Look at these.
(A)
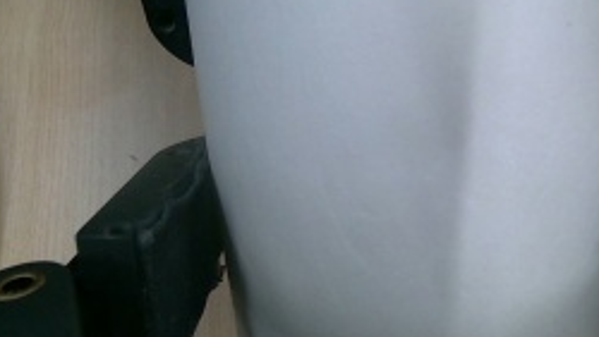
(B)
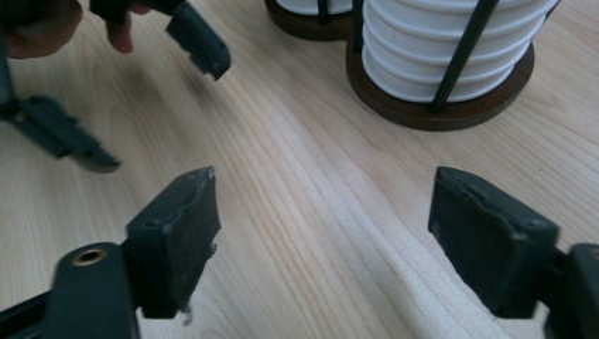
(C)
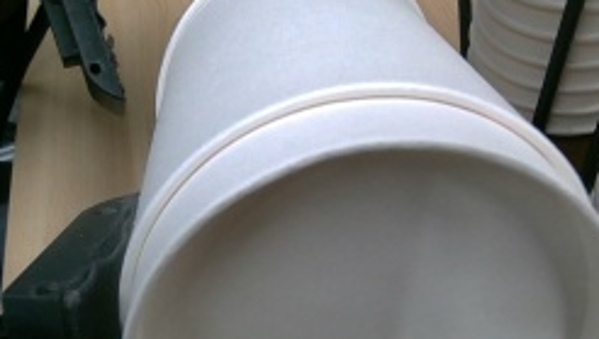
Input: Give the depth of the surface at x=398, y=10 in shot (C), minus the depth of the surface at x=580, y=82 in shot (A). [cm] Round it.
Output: 3
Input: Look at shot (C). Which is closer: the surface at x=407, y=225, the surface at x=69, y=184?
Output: surface at x=407, y=225
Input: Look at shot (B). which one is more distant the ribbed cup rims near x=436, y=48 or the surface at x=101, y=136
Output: surface at x=101, y=136
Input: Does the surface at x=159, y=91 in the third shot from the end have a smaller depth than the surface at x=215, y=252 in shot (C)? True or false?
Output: false
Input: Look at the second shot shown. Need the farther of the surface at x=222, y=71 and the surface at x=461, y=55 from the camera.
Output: surface at x=222, y=71
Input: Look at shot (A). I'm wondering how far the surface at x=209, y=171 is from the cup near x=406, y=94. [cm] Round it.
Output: 4
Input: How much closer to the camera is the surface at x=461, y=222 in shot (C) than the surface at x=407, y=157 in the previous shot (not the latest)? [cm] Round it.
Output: 11
